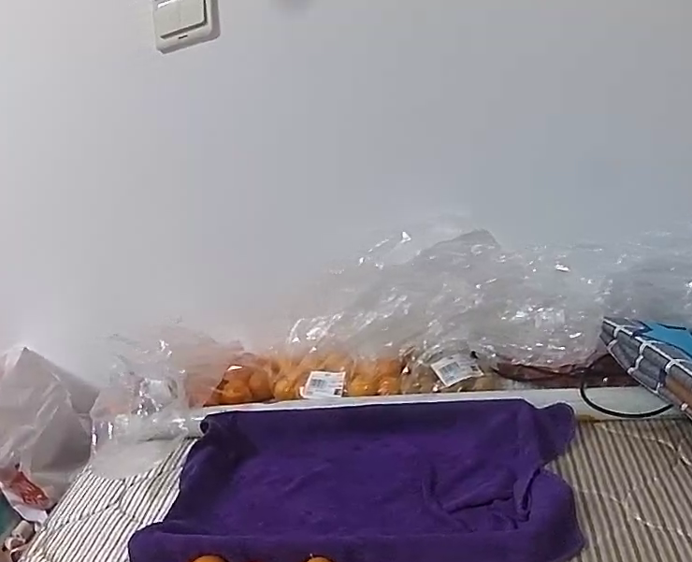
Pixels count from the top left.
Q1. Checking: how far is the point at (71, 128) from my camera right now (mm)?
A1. Around 768 mm

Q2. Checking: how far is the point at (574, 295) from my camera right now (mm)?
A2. Around 645 mm

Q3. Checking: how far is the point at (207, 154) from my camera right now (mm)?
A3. Around 749 mm

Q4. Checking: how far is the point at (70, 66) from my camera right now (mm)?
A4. Around 745 mm

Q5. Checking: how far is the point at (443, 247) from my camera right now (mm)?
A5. Around 720 mm

